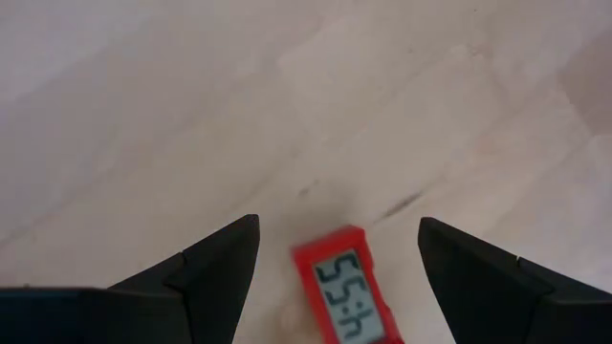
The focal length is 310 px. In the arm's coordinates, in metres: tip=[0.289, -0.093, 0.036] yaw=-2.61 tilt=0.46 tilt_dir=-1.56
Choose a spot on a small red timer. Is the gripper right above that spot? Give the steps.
Small red timer: at (349, 295)
Going straight down, the gripper lands at: (309, 218)
Error right in the image ≈ 0.016 m
Error up in the image ≈ -0.035 m
Image right, in the arm's axes = (cos(yaw), sin(yaw)) = (cos(-2.61), sin(-2.61)) = (-0.862, -0.507)
Image up, in the arm's axes = (-sin(yaw), cos(yaw)) = (0.507, -0.862)
Move = error right × image right + error up × image up = 0.016 × (-0.862, -0.507) + (-0.035) × (0.507, -0.862) = (-0.032, 0.022) m
Goal = tip + move = (0.289, -0.093) + (-0.032, 0.022) = (0.257, -0.071) m
Length of the move = √((-0.032)² + 0.022²) = 0.039 m
Lined up (within 0.02 m)? 0.039 ≥ 0.02, so no
